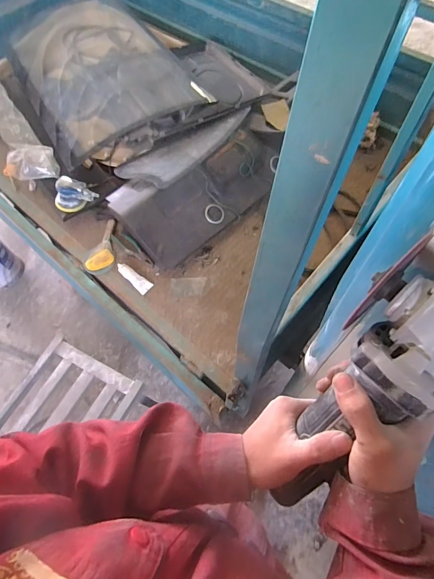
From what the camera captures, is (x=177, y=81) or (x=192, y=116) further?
(x=177, y=81)

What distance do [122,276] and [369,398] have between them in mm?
1115

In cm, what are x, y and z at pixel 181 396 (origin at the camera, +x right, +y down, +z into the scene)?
(-18.5, 55.6, 179.8)

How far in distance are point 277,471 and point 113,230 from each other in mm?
1217

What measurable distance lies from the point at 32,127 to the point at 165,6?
3.541ft

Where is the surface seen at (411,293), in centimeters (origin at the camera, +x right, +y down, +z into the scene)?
(14.1, 0.3, 25.2)

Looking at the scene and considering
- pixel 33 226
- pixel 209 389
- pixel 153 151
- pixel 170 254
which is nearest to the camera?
pixel 209 389

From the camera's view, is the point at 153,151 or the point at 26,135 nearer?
the point at 153,151

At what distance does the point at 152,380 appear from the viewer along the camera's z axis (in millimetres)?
1831

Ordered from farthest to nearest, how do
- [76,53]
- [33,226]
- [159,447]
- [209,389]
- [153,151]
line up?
[76,53] > [33,226] > [153,151] > [209,389] > [159,447]

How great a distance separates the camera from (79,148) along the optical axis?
1422 mm

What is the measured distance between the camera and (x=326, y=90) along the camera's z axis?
0.23 meters

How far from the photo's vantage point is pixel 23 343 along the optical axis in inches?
77.85

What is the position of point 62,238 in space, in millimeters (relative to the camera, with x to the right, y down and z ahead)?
(-626, -209, 1407)

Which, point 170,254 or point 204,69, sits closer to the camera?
point 170,254

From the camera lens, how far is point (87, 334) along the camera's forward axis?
199.9cm

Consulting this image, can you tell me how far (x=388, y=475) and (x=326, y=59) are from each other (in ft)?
0.98

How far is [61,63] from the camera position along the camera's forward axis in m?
1.87

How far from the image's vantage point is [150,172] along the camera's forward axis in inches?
51.35

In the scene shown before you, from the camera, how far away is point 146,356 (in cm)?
186.5

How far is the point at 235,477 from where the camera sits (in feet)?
1.09

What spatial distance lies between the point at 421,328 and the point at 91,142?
1598mm

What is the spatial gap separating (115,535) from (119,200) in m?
1.14
